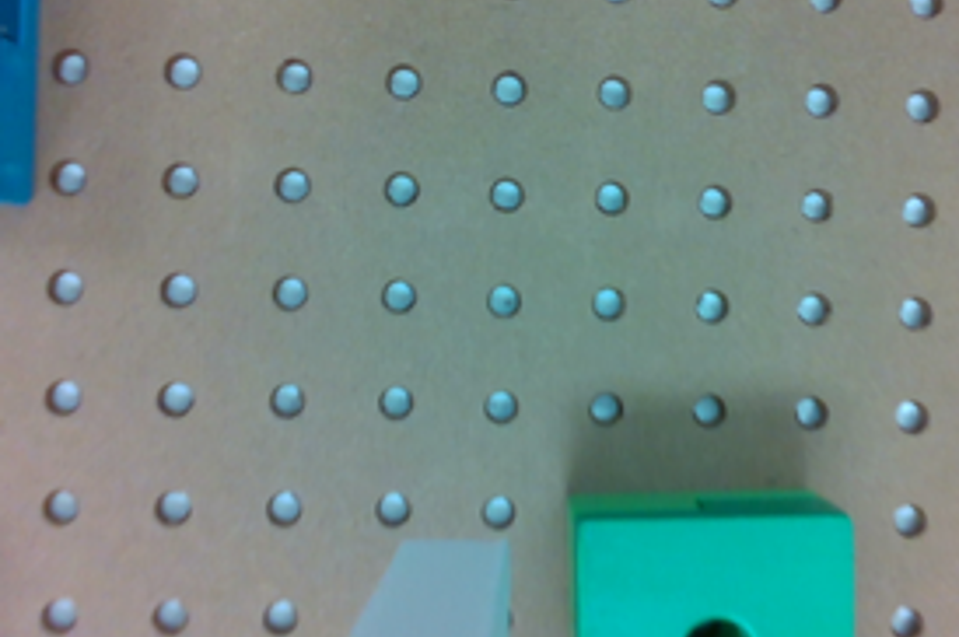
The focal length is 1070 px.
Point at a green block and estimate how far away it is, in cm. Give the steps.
Pixel: (712, 603)
Endpoints: (575, 605), (852, 605)
Span in pixels = 852 − 575 = 277 px
Physical span ≈ 6.0 cm
Distance from the camera = focal length × physical span ÷ span in pixels = 1070 × 6.0 ÷ 277 = 23.2 cm
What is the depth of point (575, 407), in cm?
26.1
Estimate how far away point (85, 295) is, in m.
0.252
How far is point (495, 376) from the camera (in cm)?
25.9
